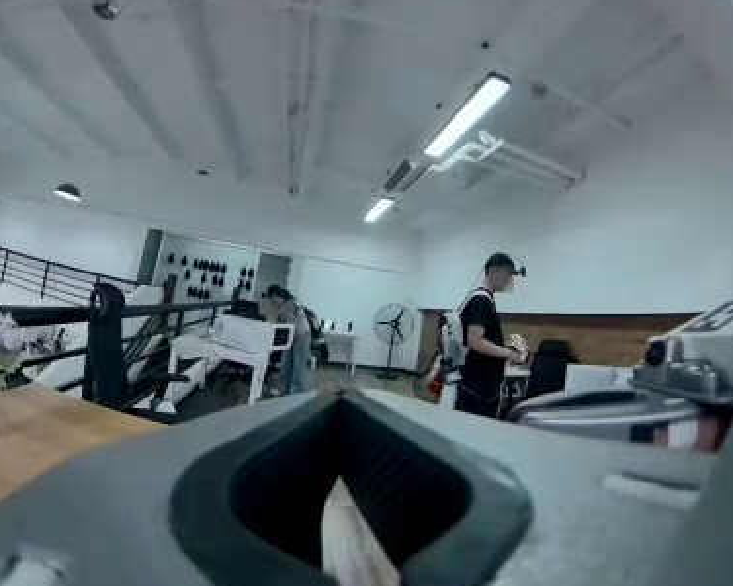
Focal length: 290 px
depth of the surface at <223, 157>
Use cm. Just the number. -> 463
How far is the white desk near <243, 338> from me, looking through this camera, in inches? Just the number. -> 93
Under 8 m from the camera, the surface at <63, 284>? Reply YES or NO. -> YES
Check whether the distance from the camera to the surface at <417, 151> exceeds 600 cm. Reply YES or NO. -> NO
